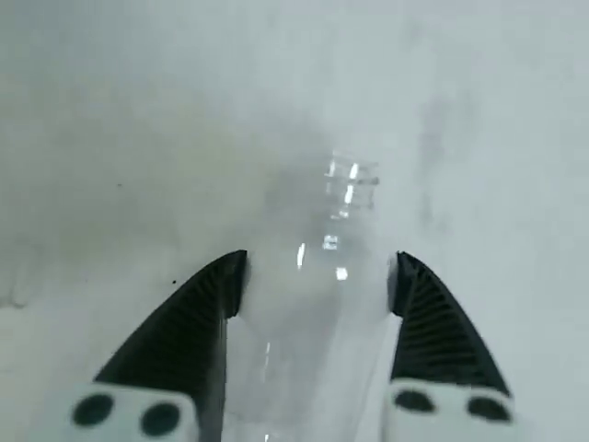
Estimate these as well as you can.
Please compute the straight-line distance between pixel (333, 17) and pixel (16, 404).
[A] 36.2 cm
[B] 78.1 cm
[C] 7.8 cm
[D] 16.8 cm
D
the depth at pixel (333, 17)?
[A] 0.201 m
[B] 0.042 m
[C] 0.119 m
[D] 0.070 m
C
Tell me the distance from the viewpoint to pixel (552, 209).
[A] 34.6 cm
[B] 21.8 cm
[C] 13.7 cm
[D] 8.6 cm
C
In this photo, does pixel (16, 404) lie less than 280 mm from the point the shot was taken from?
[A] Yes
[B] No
A
